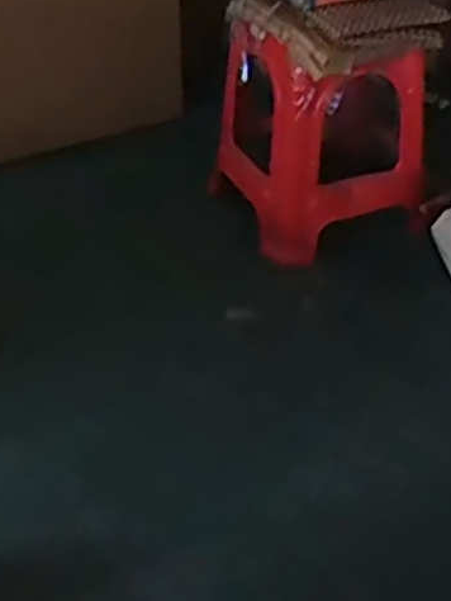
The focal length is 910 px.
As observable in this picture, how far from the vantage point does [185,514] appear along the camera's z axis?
149.8 centimetres

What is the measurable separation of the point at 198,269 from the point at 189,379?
0.225 m

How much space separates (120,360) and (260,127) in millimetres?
639

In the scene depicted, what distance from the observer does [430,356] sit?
1.645m

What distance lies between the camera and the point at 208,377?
159.5 centimetres

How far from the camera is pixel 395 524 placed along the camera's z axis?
147.6cm

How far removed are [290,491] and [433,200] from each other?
705 mm

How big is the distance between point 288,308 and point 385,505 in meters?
0.401

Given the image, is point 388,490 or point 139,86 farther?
point 139,86

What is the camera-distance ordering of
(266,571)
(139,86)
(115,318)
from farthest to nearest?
(139,86) > (115,318) > (266,571)

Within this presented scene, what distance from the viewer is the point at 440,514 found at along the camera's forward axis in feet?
4.816

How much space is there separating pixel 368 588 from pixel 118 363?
0.544m

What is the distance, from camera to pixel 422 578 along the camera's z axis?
143.2cm

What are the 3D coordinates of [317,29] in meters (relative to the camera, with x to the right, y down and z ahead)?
(0.165, -0.487, 1.610)

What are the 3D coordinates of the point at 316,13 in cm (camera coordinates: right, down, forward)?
(16.3, -51.7, 161.1)

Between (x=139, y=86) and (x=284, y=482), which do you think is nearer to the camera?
(x=284, y=482)

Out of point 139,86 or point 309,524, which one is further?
point 139,86

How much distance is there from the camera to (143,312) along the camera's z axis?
165.2 centimetres

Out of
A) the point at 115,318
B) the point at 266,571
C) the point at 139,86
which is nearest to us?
the point at 266,571

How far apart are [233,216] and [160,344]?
1.141 feet

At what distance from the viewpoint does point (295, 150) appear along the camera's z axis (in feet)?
5.845

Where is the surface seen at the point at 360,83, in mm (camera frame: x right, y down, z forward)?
(291, -469, 1932)

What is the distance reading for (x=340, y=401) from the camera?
62.39 inches
